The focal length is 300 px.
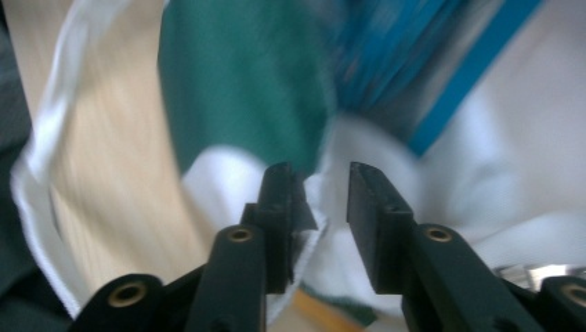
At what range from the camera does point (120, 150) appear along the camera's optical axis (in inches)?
7.96

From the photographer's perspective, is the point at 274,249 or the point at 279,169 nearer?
the point at 274,249

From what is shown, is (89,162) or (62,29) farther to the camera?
(62,29)

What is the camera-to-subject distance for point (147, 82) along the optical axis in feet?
0.748

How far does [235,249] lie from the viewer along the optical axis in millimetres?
64

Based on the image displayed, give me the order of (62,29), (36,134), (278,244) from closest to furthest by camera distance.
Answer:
(278,244), (36,134), (62,29)

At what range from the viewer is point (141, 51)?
0.242 metres

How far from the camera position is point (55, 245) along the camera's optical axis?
17.5 centimetres

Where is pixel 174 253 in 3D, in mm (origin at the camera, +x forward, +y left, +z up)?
(172, 67, -51)

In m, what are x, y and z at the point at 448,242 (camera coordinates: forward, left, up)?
(0.066, -0.034, -0.017)

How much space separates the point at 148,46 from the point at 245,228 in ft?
0.767

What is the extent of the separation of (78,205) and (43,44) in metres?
0.155

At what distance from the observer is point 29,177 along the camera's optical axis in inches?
7.56

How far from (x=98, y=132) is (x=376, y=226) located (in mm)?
210

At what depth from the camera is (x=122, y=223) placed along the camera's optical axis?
18.0cm

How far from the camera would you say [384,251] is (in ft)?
0.241

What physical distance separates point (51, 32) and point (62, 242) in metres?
0.188
